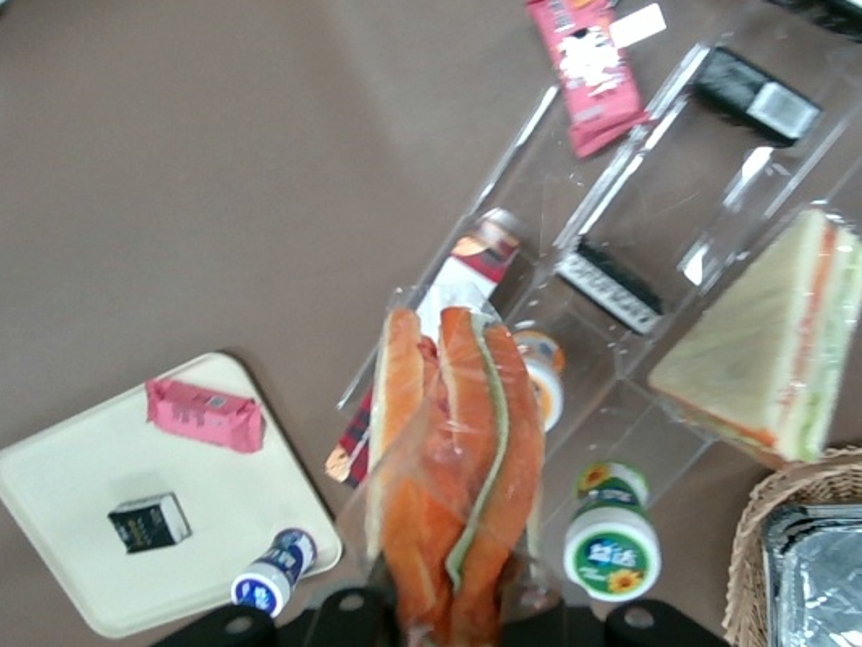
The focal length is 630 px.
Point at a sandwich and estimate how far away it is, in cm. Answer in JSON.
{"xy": [756, 372], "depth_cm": 31.4}
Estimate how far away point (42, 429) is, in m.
0.70
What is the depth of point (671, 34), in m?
0.48
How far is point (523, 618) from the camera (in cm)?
10.3
